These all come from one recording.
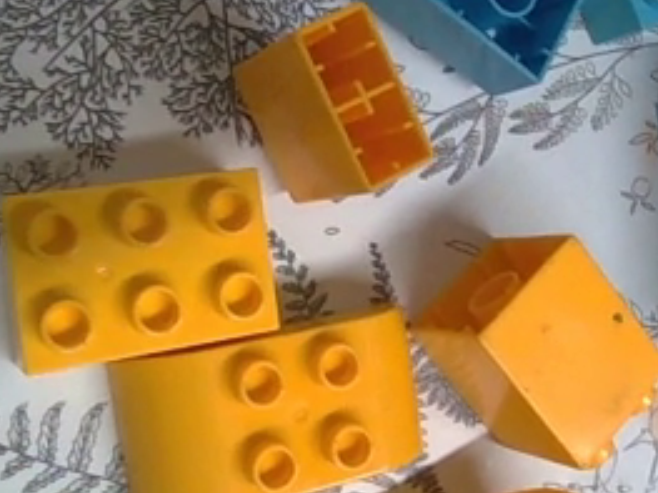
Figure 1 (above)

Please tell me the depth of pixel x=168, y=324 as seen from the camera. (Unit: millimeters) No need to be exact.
180 mm
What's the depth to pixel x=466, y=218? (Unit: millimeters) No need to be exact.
228 mm
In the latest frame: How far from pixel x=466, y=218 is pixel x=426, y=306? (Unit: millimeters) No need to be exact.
23 mm
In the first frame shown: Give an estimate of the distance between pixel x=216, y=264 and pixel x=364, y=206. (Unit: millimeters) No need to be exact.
46 mm
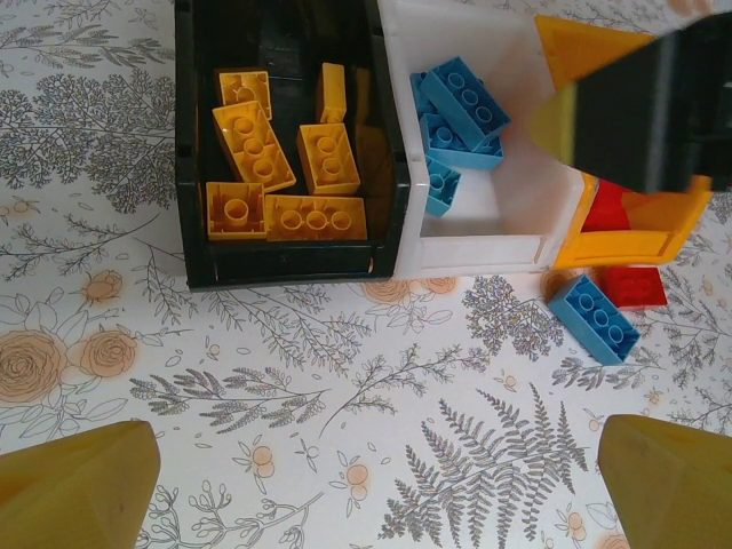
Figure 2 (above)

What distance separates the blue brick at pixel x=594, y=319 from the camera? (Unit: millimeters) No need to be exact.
324 mm
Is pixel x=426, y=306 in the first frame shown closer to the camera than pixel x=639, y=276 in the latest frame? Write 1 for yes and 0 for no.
1
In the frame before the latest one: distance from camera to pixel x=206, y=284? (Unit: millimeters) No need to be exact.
184 mm
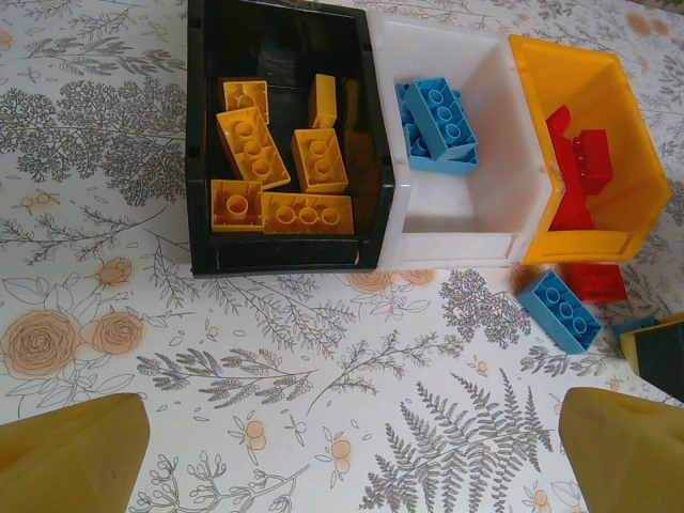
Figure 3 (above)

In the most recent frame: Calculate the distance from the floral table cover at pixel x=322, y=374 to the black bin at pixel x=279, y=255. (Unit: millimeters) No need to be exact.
87 mm
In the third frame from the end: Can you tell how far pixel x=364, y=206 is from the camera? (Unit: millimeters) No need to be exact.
218 mm
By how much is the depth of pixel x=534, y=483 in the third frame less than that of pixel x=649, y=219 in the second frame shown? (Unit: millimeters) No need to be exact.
57 mm
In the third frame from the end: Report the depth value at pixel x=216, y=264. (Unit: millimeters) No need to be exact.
185 mm
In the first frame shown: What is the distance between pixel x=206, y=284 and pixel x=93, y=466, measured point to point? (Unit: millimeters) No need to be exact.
44 mm
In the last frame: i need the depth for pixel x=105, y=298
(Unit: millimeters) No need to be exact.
260 mm
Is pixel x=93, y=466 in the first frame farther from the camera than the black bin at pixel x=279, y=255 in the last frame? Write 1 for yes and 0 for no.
0
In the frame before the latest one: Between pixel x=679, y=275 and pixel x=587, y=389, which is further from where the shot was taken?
Pixel x=679, y=275
